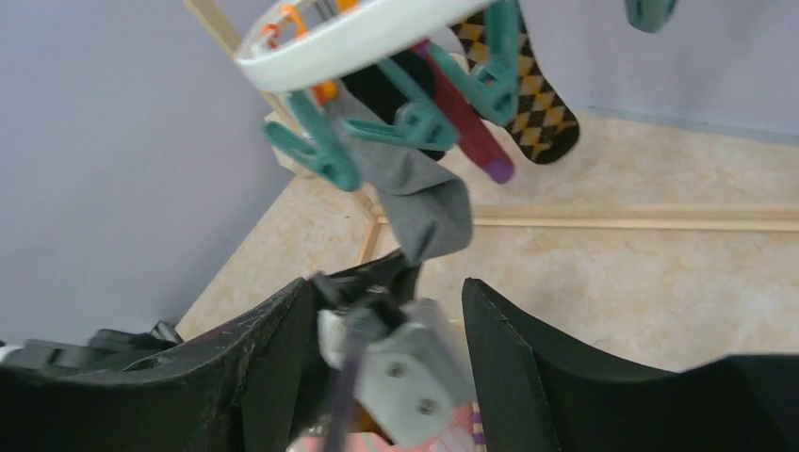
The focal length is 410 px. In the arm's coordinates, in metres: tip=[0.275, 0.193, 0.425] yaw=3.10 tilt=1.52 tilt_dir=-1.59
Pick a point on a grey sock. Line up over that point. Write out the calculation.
Grey sock: pixel (430, 208)
Where the gripper would land: (406, 304)
Error right in the image ~ -0.017 m (measured parallel to the ground, though from here the point appears right of the landing spot)
Error up in the image ~ 0.126 m
Image right, in the arm's axes = (cos(yaw), sin(yaw)) = (cos(3.10), sin(3.10)) = (-0.999, 0.042)
Image up, in the arm's axes = (-sin(yaw), cos(yaw)) = (-0.042, -0.999)
Move = error right * image right + error up * image up = -0.017 * (-0.999, 0.042) + 0.126 * (-0.042, -0.999) = (0.012, -0.127) m
New position = tip + move = (0.275, 0.193) + (0.012, -0.127) = (0.287, 0.066) m
Length of the move = sqrt(0.012**2 + (-0.127)**2) = 0.128 m
Lined up already (within 0.02 m)? 0.128 >= 0.02, so no
